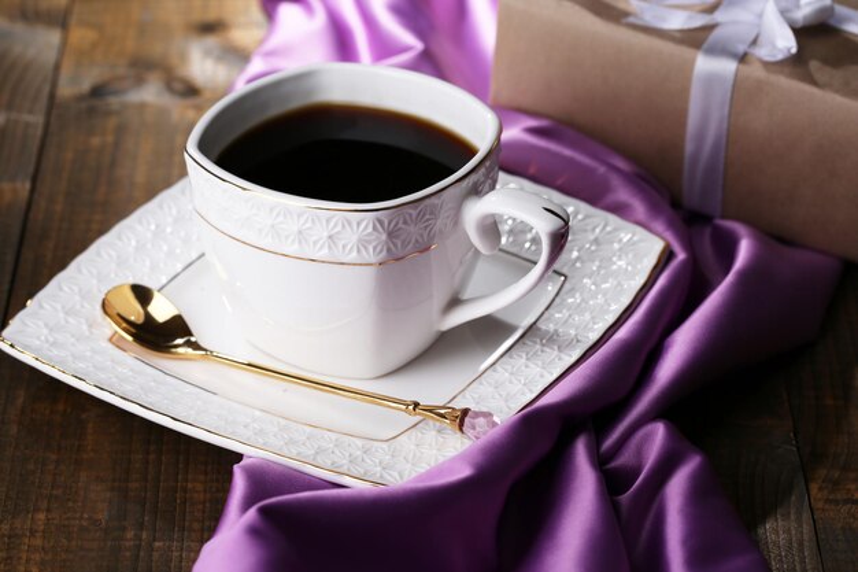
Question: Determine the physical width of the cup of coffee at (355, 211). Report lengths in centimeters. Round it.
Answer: Around 9cm.

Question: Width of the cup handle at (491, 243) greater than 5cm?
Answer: No.

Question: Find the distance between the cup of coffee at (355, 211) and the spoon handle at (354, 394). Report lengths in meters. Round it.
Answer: Around 0.06m.

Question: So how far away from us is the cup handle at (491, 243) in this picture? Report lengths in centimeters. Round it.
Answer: Around 52cm.

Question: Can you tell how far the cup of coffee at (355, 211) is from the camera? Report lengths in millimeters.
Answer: Around 486mm.

